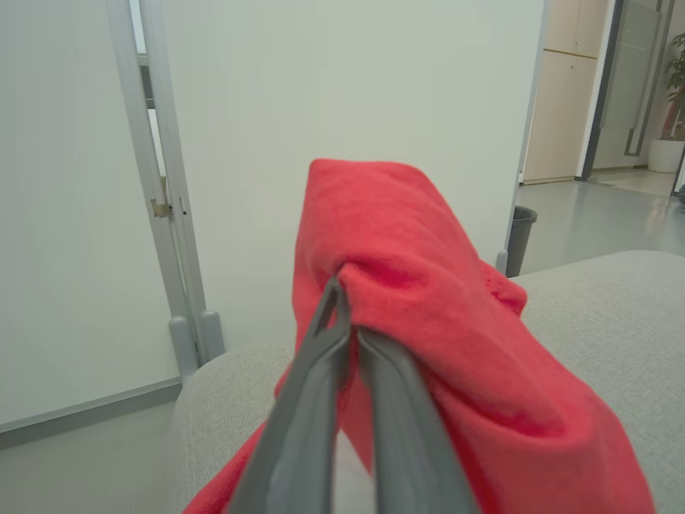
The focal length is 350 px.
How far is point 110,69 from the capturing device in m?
0.587

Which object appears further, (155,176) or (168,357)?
(168,357)

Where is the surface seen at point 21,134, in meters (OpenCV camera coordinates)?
(-0.535, -0.205, 0.559)

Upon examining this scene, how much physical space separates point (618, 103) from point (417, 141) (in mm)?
4028

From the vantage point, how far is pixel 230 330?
0.850 meters

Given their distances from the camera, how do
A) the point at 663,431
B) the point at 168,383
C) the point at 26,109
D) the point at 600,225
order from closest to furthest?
1. the point at 663,431
2. the point at 26,109
3. the point at 168,383
4. the point at 600,225

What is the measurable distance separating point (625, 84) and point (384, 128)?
4.171 metres

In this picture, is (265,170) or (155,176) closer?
(155,176)

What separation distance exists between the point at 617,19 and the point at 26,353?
475.2cm

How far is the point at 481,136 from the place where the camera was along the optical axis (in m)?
0.982

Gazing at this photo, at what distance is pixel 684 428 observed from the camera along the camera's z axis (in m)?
0.329

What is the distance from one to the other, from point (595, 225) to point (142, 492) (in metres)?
2.691

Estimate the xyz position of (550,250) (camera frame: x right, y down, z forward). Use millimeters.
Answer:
(1133, -36, 1898)

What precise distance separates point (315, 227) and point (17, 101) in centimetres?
71.3

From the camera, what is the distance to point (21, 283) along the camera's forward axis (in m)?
0.627

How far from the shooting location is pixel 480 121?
37.91 inches

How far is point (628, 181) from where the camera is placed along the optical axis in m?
3.522

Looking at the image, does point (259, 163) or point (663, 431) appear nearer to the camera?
point (663, 431)

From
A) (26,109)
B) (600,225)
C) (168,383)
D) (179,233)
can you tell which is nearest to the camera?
(26,109)

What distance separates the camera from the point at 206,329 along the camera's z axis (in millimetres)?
804

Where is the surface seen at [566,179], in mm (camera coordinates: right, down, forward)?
(2348, -812, 3641)

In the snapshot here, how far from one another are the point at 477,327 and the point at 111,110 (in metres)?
0.737

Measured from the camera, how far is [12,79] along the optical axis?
1.738ft
